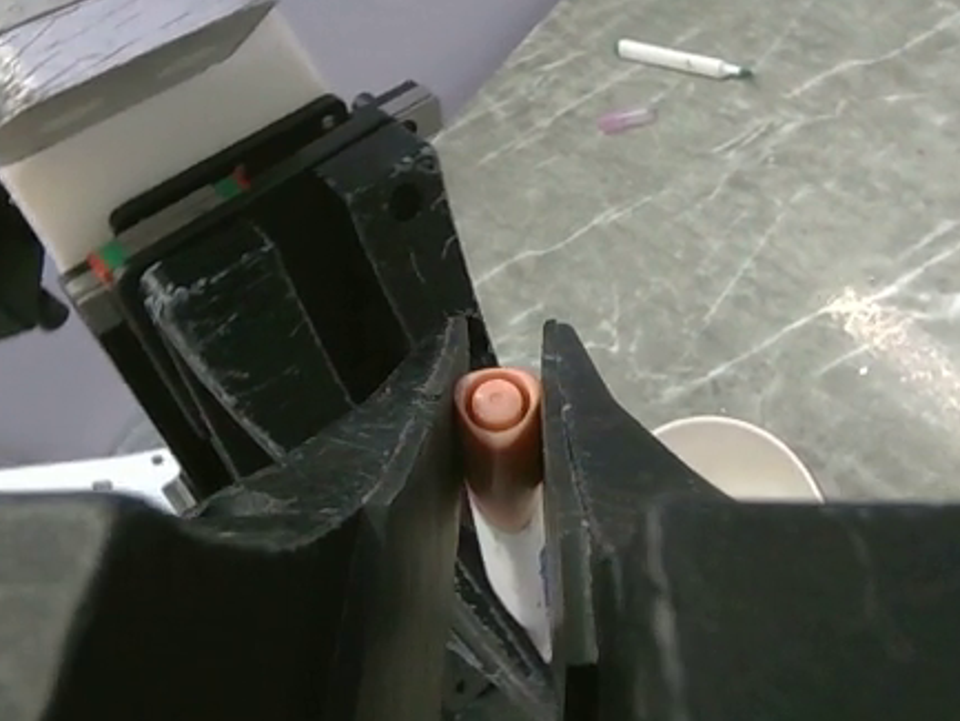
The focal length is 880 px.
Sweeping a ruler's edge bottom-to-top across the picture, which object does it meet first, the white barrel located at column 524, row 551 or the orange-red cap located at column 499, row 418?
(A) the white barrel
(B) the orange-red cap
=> (A)
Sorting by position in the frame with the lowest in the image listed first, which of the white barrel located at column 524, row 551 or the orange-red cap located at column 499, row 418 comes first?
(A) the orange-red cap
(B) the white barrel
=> (B)
